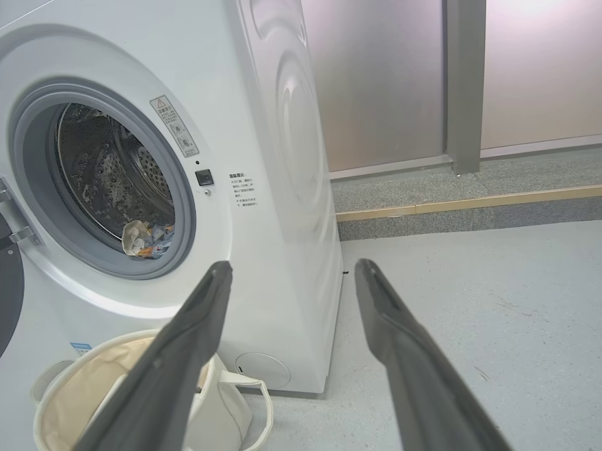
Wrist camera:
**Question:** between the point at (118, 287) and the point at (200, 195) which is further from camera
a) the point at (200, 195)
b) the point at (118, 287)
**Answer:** b

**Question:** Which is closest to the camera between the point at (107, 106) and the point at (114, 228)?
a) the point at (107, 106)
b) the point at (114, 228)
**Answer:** a

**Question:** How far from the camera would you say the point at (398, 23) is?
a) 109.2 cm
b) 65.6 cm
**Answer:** a

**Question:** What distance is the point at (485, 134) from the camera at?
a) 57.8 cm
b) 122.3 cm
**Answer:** b

